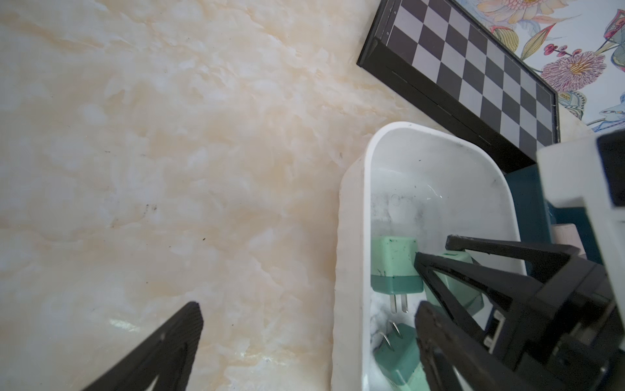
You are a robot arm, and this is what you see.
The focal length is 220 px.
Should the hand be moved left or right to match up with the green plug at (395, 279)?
Right, I think.

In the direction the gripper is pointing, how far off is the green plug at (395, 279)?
The green plug at (395, 279): 5.9 centimetres.

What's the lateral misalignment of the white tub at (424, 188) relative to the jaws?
Approximately 12.8 centimetres to the right.

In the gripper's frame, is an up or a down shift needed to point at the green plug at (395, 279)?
It's down.

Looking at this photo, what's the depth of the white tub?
The white tub sits about 24.5 centimetres away.

